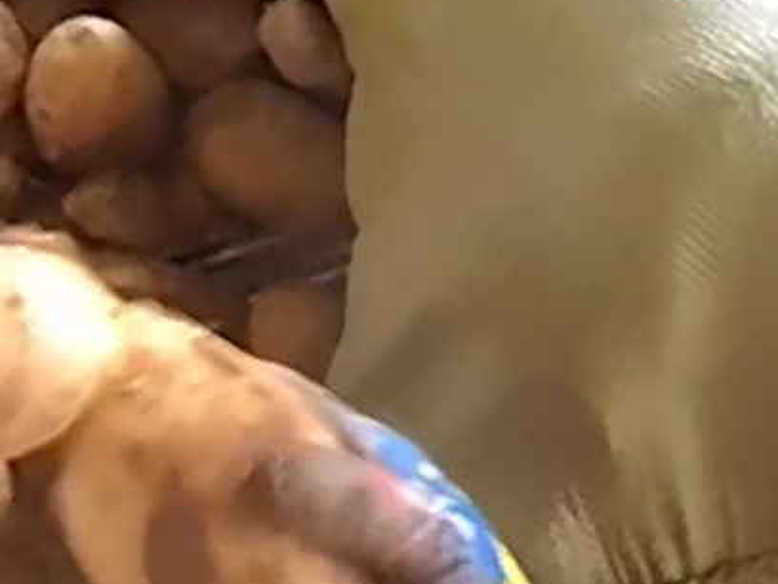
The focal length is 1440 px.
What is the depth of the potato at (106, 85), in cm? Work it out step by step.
Opposite edges: (86, 15), (86, 170)
Actual span ≈ 7.5 cm
Span in pixels = 170 − 15 = 155 px
Distance = focal length × actual span ÷ span in pixels = 1440 × 7.5 ÷ 155 = 69.7 cm
